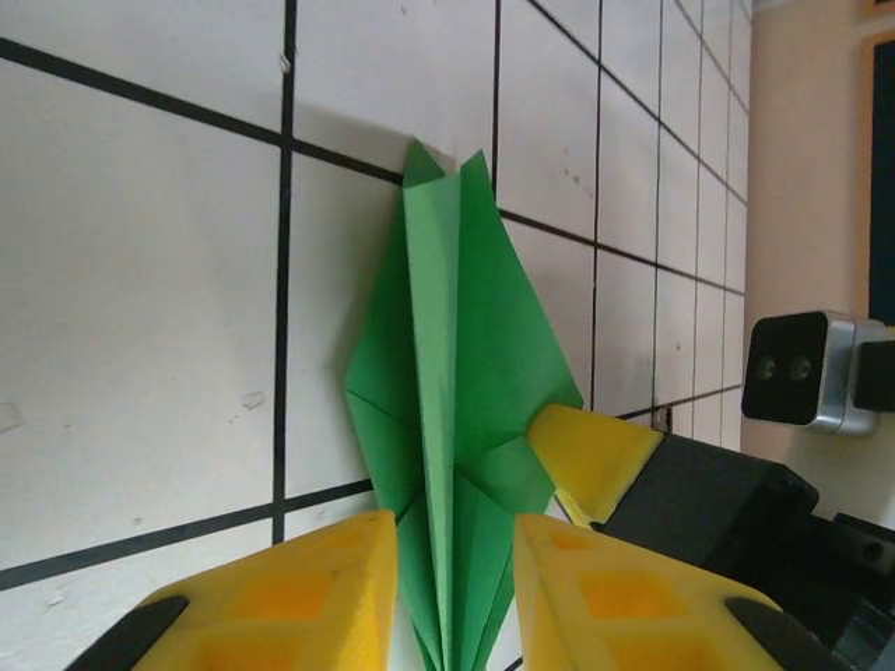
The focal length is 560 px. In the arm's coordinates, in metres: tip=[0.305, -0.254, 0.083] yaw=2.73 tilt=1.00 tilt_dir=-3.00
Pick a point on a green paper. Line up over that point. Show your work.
Green paper: pixel (457, 362)
Spot straight below the gripper: (221, 475)
Error right in the picture ~ 0.082 m
Error up in the picture ~ 0.026 m
Picture right, in the arm's axes = (cos(yaw), sin(yaw)) = (cos(2.73), sin(2.73)) = (-0.916, 0.400)
Picture up, in the arm's axes = (-sin(yaw), cos(yaw)) = (-0.400, -0.916)
Move = error right * picture right + error up * picture up = 0.082 * (-0.916, 0.400) + 0.026 * (-0.400, -0.916) = (-0.086, 0.009) m
Target = tip + move = (0.305, -0.254) + (-0.086, 0.009) = (0.219, -0.245) m
Distance to move = sqrt((-0.086)**2 + 0.009**2) = 0.086 m
Lined up to begin with (within 0.02 m)? 0.086 >= 0.02, so no
